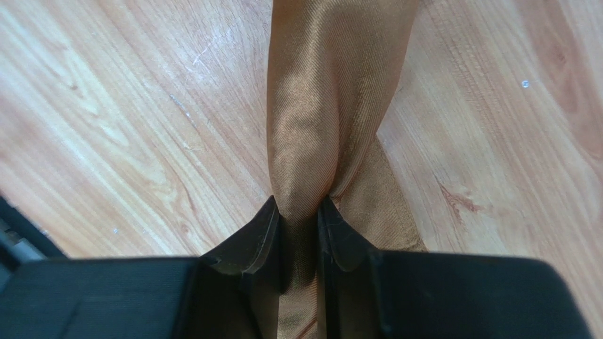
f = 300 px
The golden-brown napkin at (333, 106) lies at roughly 11 cm from the camera.
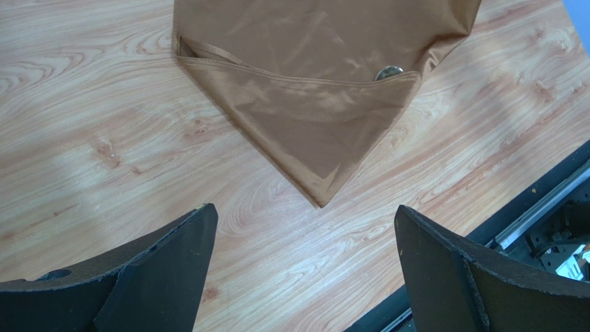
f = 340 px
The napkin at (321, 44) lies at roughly 42 cm from the camera.
